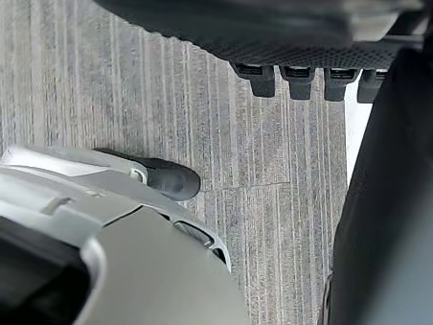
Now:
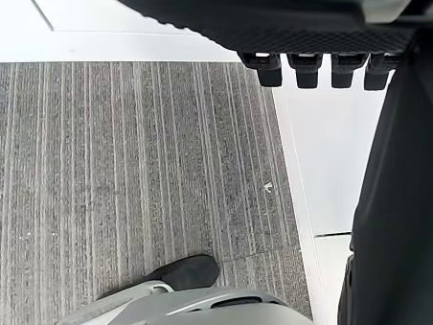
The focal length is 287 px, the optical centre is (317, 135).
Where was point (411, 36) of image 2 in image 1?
on the gripper
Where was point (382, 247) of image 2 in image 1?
on the gripper
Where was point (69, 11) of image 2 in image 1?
out of view
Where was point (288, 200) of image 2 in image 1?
hidden
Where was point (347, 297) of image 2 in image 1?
on the gripper
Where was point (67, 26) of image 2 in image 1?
out of view
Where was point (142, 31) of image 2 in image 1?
out of view
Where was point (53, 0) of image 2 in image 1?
out of view
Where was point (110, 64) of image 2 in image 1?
out of view
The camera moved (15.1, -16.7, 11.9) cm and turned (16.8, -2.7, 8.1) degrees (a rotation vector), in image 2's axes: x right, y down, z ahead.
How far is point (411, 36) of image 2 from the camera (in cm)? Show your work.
Match in image 1: it moves with the camera, so can't triangulate
Depth ≈ 5.5 cm
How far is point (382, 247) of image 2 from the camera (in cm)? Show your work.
Match in image 1: it moves with the camera, so can't triangulate
Depth ≈ 6.2 cm
